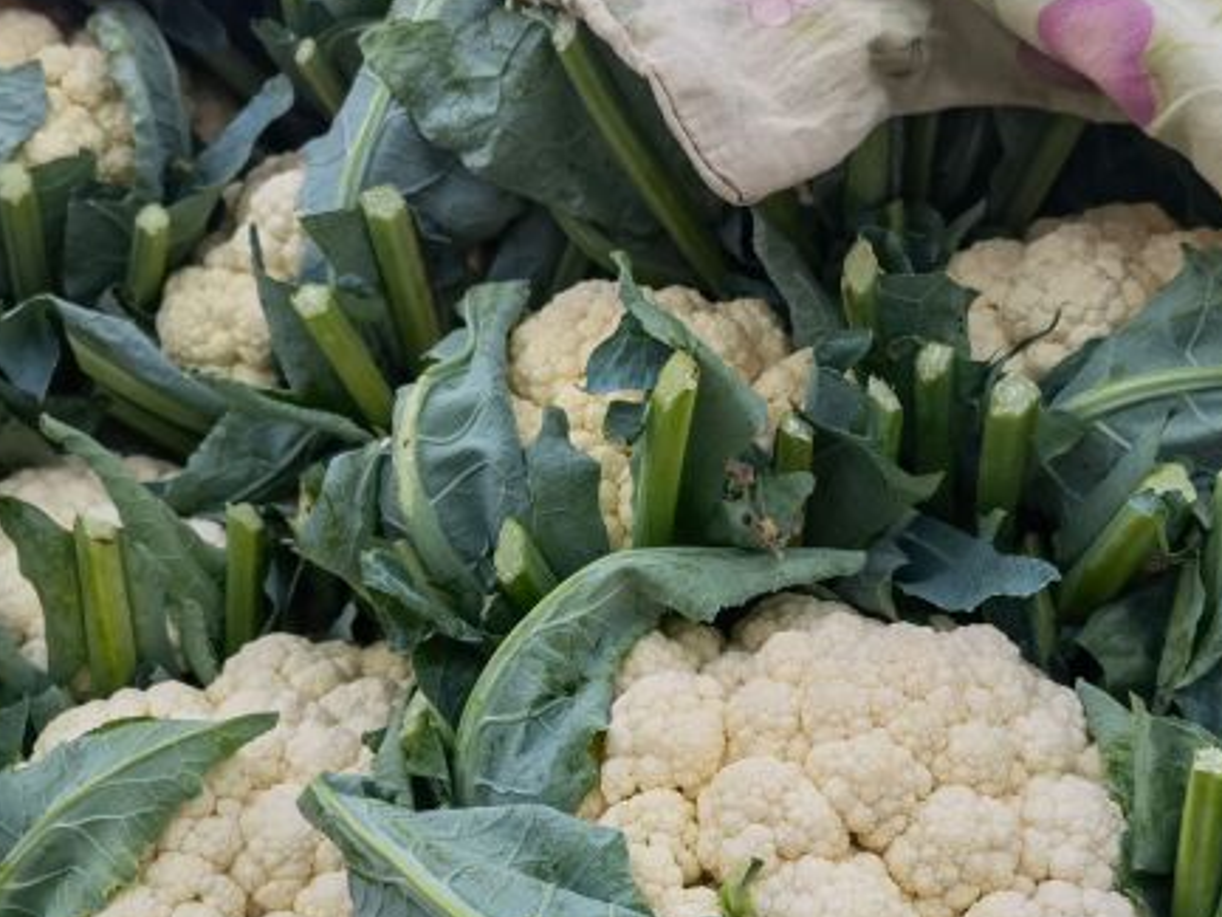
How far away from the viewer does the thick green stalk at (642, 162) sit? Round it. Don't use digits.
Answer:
Ninety-eight centimetres.
